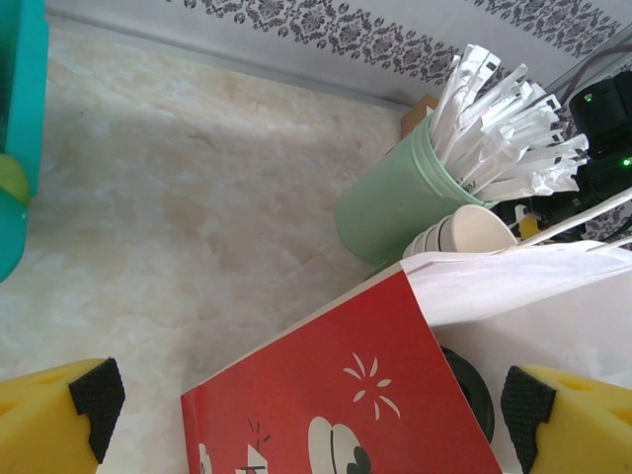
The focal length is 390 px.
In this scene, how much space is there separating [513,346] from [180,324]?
0.873ft

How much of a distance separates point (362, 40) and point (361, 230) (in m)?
0.294

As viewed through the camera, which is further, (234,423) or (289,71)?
(289,71)

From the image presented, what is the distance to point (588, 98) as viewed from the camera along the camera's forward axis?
418 millimetres

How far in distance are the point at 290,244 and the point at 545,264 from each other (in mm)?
269

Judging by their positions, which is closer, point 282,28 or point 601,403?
point 601,403

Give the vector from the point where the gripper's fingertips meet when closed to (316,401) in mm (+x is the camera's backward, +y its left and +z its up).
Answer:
(-52, -2, -27)

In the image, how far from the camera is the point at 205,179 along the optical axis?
15.83 inches

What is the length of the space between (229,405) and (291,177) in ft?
0.973

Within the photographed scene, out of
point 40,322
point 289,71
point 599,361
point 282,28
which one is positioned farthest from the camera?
point 289,71

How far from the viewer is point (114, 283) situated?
31.7 centimetres

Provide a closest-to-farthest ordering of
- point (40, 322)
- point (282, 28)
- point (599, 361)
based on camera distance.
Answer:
point (599, 361)
point (40, 322)
point (282, 28)

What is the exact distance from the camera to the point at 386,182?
391 mm

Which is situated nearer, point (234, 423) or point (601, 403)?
point (601, 403)

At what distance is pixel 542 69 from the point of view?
0.685 m

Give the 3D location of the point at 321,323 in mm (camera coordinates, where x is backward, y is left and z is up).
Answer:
(-139, -4, -30)

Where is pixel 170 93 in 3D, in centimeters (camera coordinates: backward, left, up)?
(-42.6, 15.3, 16.2)

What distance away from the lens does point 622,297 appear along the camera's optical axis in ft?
0.757

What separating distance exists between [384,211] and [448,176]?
0.264 ft

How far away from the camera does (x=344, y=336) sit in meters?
0.129

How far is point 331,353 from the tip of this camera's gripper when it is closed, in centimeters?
4.3

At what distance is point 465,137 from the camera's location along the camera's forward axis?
30.8cm

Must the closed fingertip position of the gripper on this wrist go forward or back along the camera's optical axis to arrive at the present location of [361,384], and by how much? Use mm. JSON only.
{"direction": "forward", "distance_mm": 30}

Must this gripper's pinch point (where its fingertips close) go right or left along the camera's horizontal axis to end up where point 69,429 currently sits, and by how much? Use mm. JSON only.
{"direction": "left", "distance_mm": 49}

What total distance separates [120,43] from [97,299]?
0.958ft

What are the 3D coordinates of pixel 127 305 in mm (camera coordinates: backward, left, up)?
(-315, 148, -53)

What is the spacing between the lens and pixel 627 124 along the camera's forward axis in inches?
15.37
